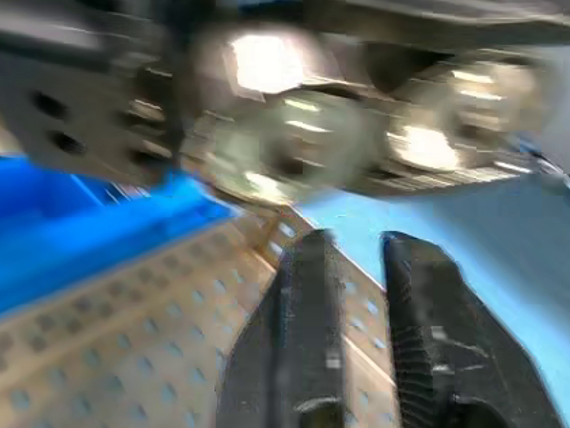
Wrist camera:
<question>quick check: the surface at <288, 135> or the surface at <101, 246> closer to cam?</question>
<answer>The surface at <288, 135> is closer to the camera.</answer>
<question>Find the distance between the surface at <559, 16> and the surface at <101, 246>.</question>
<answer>The distance is about 161mm.</answer>
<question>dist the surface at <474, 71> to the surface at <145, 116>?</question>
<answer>~53mm</answer>
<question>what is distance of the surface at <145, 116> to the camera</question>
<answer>It's roughly 88mm from the lens.</answer>
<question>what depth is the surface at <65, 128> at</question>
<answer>It's roughly 93mm from the lens.</answer>
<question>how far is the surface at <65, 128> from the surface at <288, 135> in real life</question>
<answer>About 40mm, straight-line.</answer>
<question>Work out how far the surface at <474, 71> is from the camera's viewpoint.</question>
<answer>Maybe 83mm.</answer>
